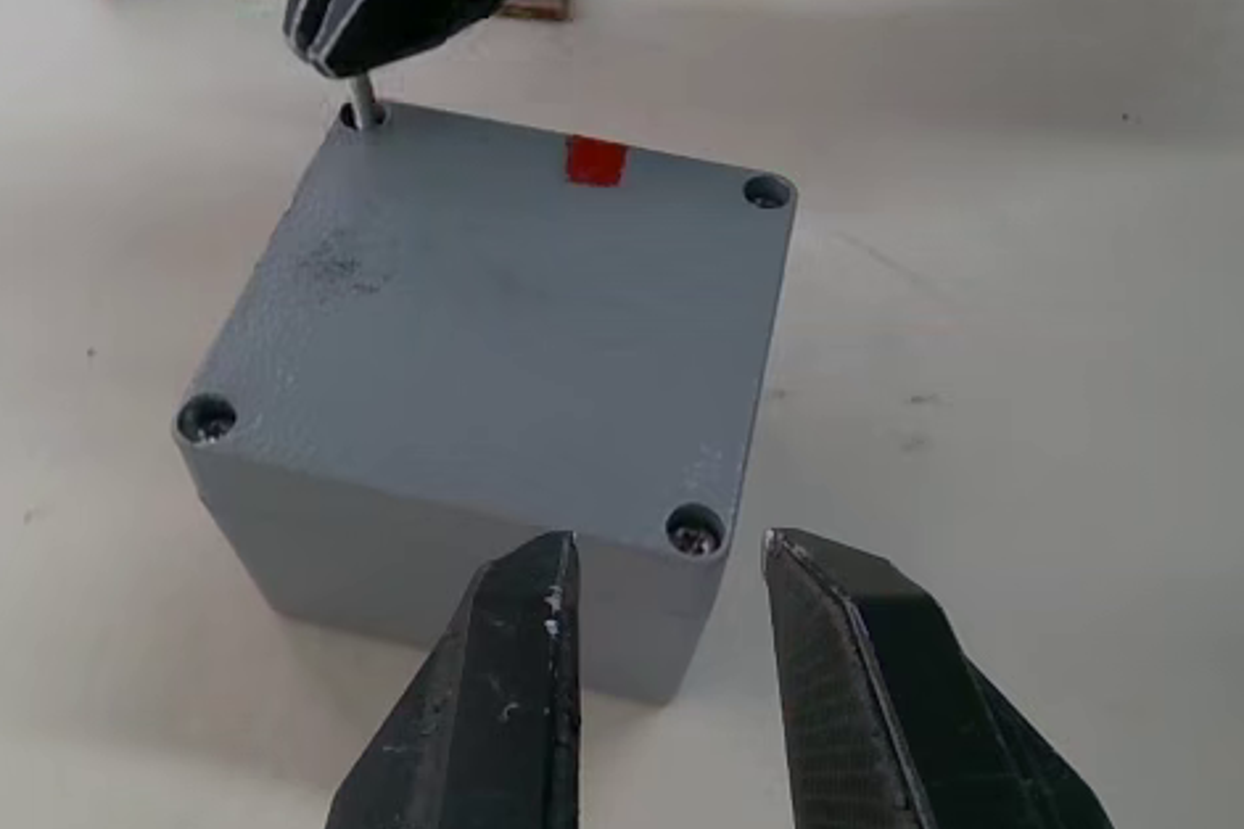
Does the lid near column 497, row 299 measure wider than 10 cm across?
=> No.
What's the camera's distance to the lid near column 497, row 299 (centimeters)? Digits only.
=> 15
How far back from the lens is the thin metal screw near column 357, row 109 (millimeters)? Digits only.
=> 164
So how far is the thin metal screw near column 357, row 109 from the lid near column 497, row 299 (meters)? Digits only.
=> 0.04
